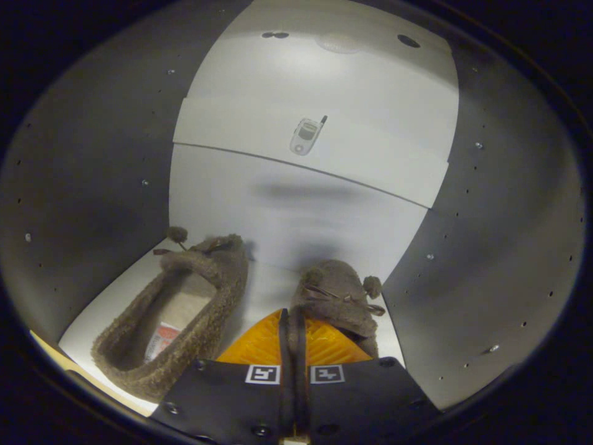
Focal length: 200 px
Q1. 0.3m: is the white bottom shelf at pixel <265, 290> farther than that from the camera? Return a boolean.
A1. False

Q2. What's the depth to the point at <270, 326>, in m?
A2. 0.110m.

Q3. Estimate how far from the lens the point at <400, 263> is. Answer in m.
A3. 0.246m.

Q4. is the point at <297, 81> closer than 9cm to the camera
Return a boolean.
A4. False

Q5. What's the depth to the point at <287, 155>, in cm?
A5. 20.8cm.

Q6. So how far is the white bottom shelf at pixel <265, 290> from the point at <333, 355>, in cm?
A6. 15.8cm.

